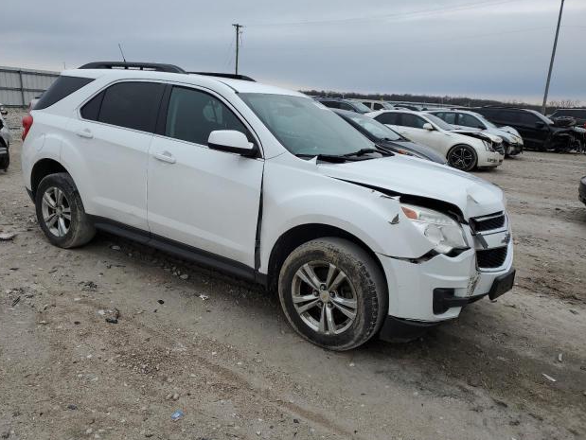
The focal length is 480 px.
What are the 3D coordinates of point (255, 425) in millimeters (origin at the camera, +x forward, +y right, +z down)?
(2683, -213, 1156)

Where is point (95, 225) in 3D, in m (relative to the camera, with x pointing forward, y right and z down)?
(4.74, -1.96, 0.06)

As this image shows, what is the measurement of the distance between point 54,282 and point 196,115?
2006 millimetres

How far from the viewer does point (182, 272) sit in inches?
185

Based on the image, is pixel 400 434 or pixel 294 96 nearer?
pixel 400 434

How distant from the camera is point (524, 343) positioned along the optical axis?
3780mm

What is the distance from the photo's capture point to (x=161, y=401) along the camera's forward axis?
2838mm

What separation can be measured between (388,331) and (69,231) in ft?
11.5

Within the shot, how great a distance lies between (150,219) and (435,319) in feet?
8.29

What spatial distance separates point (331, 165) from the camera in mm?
3491

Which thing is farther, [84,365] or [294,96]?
[294,96]

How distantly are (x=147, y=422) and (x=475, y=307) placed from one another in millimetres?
3007

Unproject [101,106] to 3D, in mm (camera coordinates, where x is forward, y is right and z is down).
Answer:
(4621, -1848, -1097)

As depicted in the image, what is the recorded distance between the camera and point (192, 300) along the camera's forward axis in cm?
415

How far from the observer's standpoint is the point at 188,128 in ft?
13.2

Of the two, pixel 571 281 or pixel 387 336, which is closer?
pixel 387 336

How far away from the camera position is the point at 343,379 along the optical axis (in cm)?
316

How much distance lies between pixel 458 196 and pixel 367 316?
102 centimetres

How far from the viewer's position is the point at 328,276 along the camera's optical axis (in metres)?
3.32

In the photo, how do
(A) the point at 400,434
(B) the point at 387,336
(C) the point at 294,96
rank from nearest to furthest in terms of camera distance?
(A) the point at 400,434 → (B) the point at 387,336 → (C) the point at 294,96

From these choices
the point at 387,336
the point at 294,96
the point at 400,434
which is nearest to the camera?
the point at 400,434

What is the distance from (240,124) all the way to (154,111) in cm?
96

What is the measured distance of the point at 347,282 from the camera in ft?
10.8
